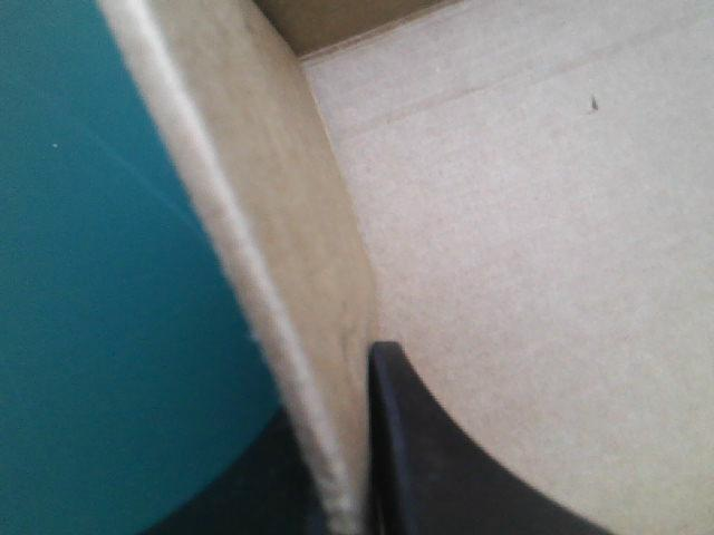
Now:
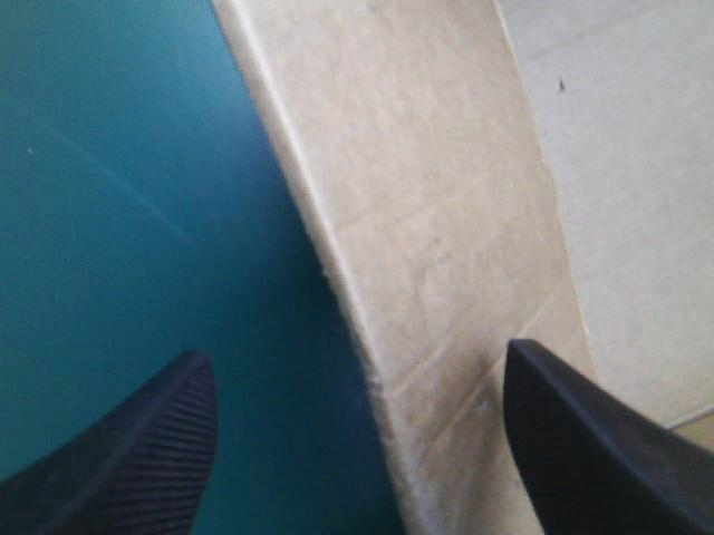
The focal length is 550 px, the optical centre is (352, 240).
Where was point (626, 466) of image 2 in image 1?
on the gripper
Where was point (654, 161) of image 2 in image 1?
out of view
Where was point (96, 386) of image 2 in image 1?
[99, 394]
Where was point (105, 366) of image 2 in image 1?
[109, 373]
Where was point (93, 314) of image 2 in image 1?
[98, 317]
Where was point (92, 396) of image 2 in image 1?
[94, 405]
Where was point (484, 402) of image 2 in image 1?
moved
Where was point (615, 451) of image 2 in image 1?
on the gripper
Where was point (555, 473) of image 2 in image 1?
on the gripper
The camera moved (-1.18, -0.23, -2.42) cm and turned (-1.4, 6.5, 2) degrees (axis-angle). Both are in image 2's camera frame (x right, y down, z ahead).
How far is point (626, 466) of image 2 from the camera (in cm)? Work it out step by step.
In image 1: it moves with the camera, so can't triangulate
Estimated depth ≈ 7.1 cm
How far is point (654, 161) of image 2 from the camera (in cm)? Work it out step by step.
In image 1: out of view, so can't triangulate
Estimated depth ≈ 20.4 cm
